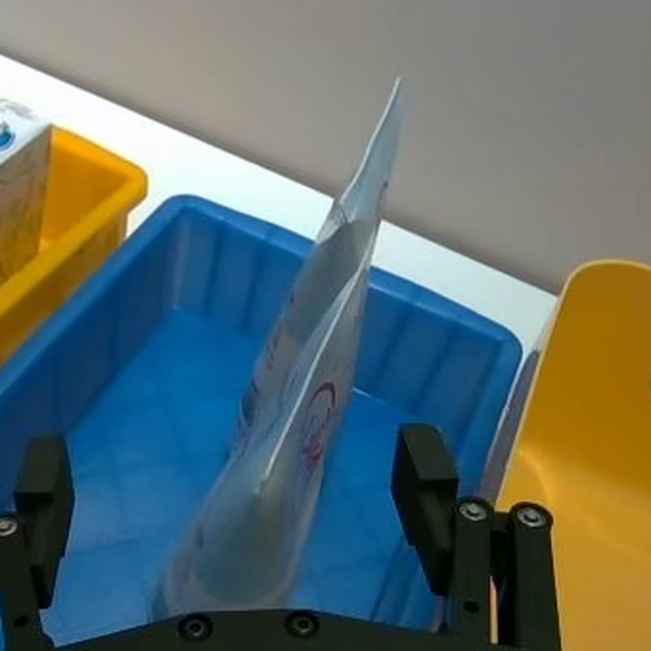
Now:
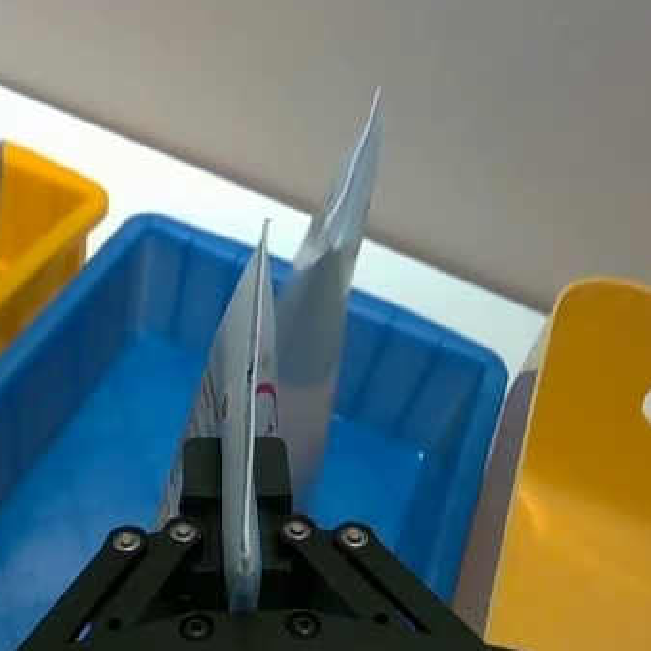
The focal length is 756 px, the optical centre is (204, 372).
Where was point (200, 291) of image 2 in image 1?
[232, 269]
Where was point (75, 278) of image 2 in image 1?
[115, 254]
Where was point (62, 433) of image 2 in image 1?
[100, 398]
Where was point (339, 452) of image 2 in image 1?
[360, 424]
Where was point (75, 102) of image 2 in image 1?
[119, 90]
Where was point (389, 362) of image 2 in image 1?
[409, 339]
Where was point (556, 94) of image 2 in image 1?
[580, 84]
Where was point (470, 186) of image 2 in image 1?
[496, 174]
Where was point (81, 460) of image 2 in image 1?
[117, 423]
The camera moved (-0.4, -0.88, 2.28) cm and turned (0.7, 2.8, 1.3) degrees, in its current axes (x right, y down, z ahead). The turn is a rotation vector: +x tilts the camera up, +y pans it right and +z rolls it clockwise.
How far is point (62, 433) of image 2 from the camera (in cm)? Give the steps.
Match in image 1: (100, 398)
Lens distortion: small
Corrected for the turn = (100, 398) rotated by (-0.7, -2.8, -1.3) degrees = (63, 410)
Parallax in y = 410 - 433 = -23 px
Pixels from centre = 410 - 372 = 38 px
Depth = (focal length * move down - pixels from centre * move ahead) / parallax = (756 * (-0.88) - 38 * 2.28) / (-23) = (-665.28 - 86.64) / (-23) = -751.92 / (-23) = 32.7 cm
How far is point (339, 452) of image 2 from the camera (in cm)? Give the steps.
Match in image 1: (360, 424)
Lens distortion: small
Corrected for the turn = (360, 424) rotated by (-0.7, -2.8, -1.3) degrees = (323, 430)
Parallax in y = 430 - 452 = -22 px
Pixels from centre = 430 - 372 = 58 px
Depth = (focal length * move down - pixels from centre * move ahead) / parallax = (756 * (-0.88) - 58 * 2.28) / (-22) = (-665.28 - 132.24) / (-22) = -797.52 / (-22) = 36.3 cm
